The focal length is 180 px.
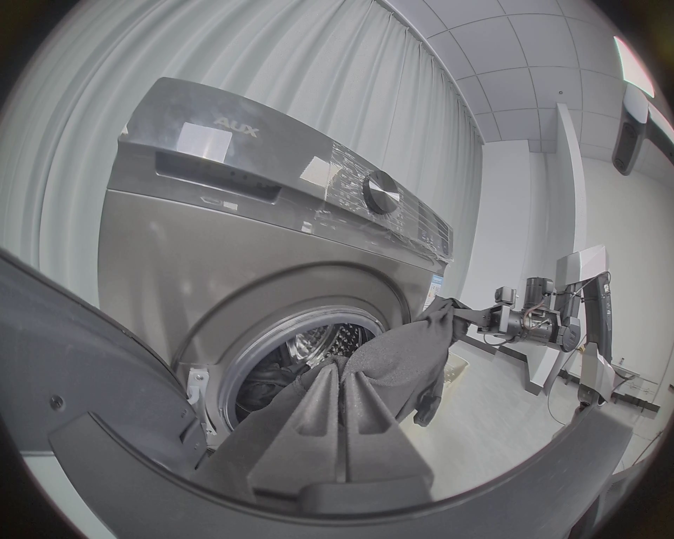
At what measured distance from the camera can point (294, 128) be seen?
6.41 inches

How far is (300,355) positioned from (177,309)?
19.75 inches

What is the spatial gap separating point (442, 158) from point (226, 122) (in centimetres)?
175.2

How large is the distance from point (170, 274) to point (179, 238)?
35mm

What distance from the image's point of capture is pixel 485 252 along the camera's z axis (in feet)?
6.361

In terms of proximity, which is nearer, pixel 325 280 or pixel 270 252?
pixel 270 252

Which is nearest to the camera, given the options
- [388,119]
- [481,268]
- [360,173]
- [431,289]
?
[360,173]

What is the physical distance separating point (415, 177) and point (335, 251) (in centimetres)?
121.7

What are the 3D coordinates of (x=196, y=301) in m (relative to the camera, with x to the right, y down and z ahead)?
(-0.136, 0.032, 0.148)

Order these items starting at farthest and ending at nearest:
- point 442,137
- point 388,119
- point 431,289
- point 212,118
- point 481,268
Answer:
point 481,268, point 442,137, point 388,119, point 431,289, point 212,118

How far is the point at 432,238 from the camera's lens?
338mm

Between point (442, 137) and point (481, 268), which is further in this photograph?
point (481, 268)

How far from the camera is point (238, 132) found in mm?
130

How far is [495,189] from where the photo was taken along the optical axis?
1856 millimetres

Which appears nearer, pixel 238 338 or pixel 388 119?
pixel 238 338

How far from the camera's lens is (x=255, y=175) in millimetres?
145

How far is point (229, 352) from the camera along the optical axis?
0.183 meters

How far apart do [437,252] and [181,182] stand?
42.1 cm

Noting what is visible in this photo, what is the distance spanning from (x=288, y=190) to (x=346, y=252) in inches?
4.05

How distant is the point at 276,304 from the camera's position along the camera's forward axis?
20.7cm

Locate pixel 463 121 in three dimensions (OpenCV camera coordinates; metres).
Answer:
(1.516, -1.766, 1.510)

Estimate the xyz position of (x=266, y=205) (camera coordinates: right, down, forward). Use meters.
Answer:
(-0.069, -0.062, 0.165)

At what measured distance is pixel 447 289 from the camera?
1793mm
